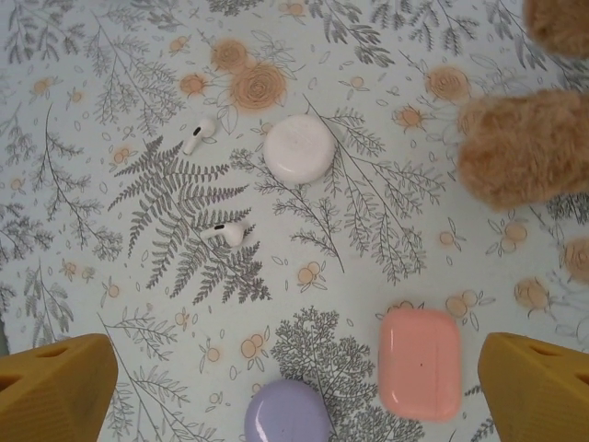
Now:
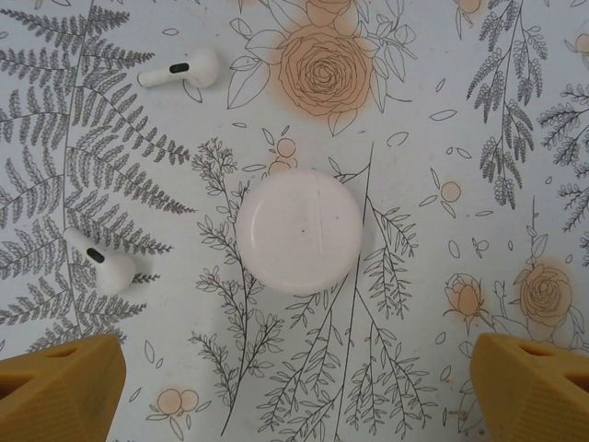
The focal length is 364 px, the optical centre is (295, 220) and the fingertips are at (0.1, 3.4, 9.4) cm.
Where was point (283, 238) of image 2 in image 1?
[290, 152]
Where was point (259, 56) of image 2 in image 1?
[226, 104]
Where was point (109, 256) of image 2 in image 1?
[225, 223]
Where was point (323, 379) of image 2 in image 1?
[371, 208]
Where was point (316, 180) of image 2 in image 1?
[285, 121]
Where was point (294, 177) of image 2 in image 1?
[276, 128]
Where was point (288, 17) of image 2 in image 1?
[225, 81]
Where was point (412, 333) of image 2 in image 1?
[397, 153]
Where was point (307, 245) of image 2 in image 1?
[302, 145]
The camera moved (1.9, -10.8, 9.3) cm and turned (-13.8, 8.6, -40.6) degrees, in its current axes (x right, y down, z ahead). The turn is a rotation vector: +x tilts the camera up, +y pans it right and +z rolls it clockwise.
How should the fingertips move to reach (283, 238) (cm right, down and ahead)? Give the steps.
Same point in image 1: (290, 152)
Lens distortion: small
With the camera's turn undone = (290, 152) rotated by (13.8, -8.6, 40.6) degrees = (318, 57)
Shift in y = 57 - 238 = -181 px
Pixels from centre = 57 - 220 = -163 px
Depth = (focal length * move down - pixels from centre * move ahead) / shift = (364 * (-10.8) - (-163) * 9.3) / (-181) = (-3931.2 - (-1515.9)) / (-181) = -2415.3 / (-181) = 13.3 cm
Right of the camera = (x - centre x) * depth / focal length = (283 - 295) * 13.3 / 364 = -0.4 cm
Down from the camera = (y - centre y) * depth / focal length = (238 - 220) * 13.3 / 364 = 0.7 cm
Offset = (right, down, depth) - fingertips = (-0.4, 0.7, 13.3) - (0.1, 3.4, 9.4) = (-0.5, -2.7, 3.9) cm
Between the fingers? no
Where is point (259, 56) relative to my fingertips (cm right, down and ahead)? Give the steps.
Same point in image 1: (226, 104)
Lens distortion: small
With the camera's turn undone = (226, 104) rotated by (13.8, -8.6, 40.6) degrees = (301, -41)
Shift in y = -41 - 56 = -97 px
Pixels from centre = -41 - 220 = -261 px
Depth = (focal length * move down - pixels from centre * move ahead) / shift = (364 * (-10.8) - (-261) * 9.3) / (-97) = (-3931.2 - (-2427.3)) / (-97) = -1503.9 / (-97) = 15.5 cm
Right of the camera = (x - centre x) * depth / focal length = (259 - 295) * 15.5 / 364 = -1.5 cm
Down from the camera = (y - centre y) * depth / focal length = (56 - 220) * 15.5 / 364 = -7.0 cm
Offset = (right, down, depth) - fingertips = (-1.5, -7.0, 15.5) - (0.1, 3.4, 9.4) = (-1.6, -10.4, 6.1) cm
Between the fingers? no
